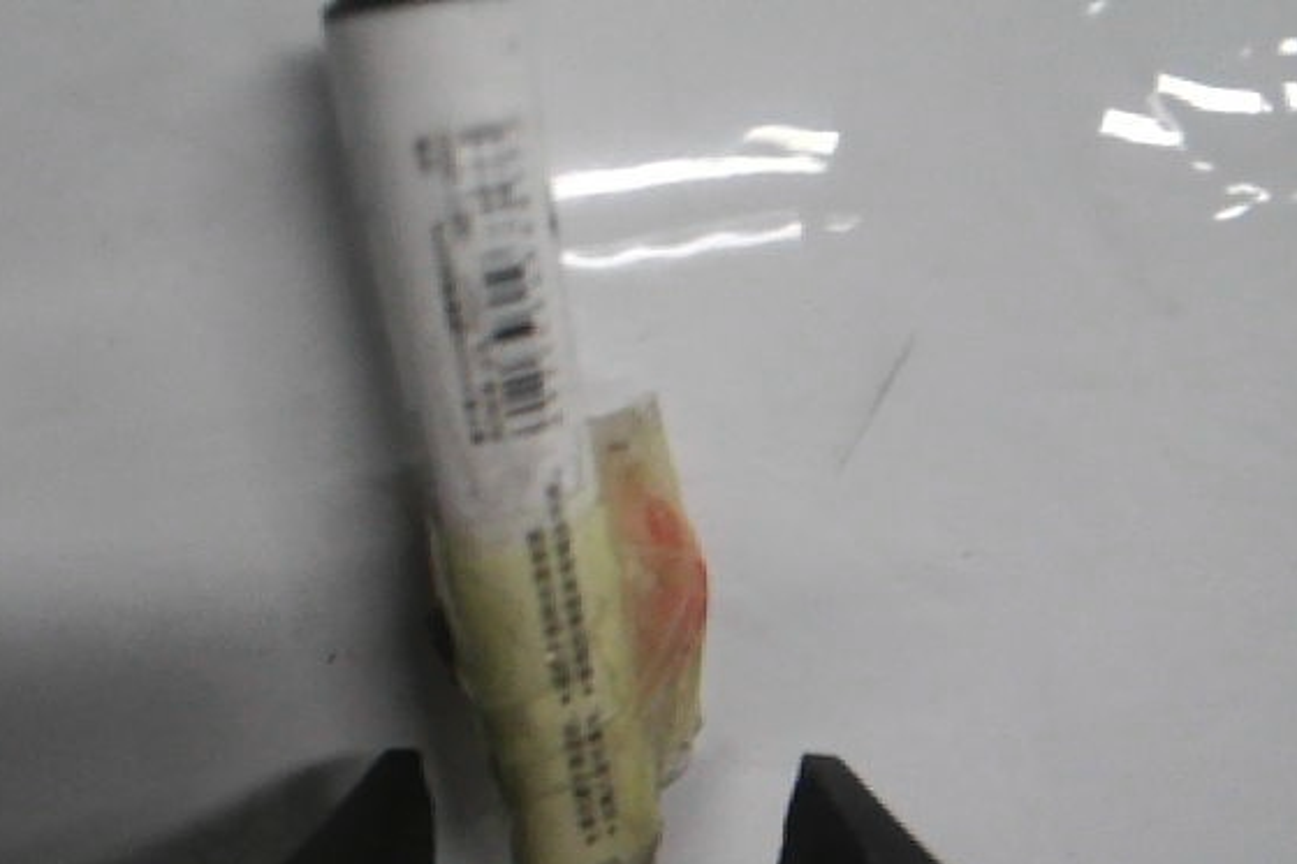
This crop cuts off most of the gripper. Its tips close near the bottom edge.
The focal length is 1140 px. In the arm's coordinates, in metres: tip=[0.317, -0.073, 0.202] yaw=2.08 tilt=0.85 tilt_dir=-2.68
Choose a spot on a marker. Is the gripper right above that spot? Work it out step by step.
Marker: at (431, 75)
Going straight down, the gripper lands at: (611, 834)
Error right in the picture ≈ -0.019 m
Error up in the picture ≈ 0.042 m
Picture right, in the arm's axes = (cos(yaw), sin(yaw)) = (cos(2.08), sin(2.08)) = (-0.487, 0.873)
Picture up, in the arm's axes = (-sin(yaw), cos(yaw)) = (-0.873, -0.487)
Move = error right × picture right + error up × picture up = -0.019 × (-0.487, 0.873) + 0.042 × (-0.873, -0.487) = (-0.027, -0.037) m
Target = tip + move = (0.317, -0.073) + (-0.027, -0.037) = (0.290, -0.110) m
Distance to move = √((-0.027)² + (-0.037)²) = 0.046 m
Lined up (within 0.02 m)? 0.046 ≥ 0.02, so no
